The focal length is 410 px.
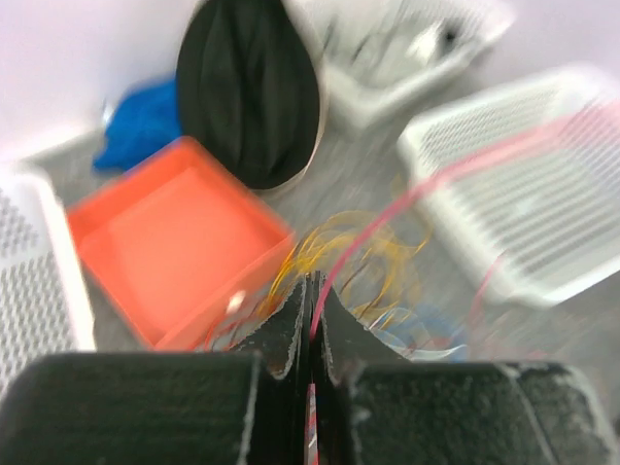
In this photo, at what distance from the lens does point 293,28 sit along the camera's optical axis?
469 millimetres

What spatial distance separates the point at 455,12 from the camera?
69.0cm

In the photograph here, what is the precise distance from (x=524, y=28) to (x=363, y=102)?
0.337 meters

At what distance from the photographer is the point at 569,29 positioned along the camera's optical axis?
1.920 ft

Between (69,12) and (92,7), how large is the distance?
1.05 inches

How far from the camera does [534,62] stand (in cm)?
64.8

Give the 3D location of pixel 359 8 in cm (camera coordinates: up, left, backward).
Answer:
(41.3, -9.2, -73.6)

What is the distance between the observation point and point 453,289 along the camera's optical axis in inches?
20.01

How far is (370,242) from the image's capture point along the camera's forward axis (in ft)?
1.762

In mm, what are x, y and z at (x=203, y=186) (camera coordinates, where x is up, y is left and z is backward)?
(62, 143, -546)

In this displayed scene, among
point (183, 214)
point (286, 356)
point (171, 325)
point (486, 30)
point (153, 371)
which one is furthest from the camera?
point (486, 30)

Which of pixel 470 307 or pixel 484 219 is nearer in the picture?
pixel 470 307

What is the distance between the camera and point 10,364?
0.421 meters

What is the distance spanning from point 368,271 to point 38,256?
399 millimetres

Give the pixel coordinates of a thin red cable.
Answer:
(372, 227)

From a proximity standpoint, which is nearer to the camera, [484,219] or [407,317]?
[407,317]

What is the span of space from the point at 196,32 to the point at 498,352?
0.572 metres

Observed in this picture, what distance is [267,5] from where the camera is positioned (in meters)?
0.498
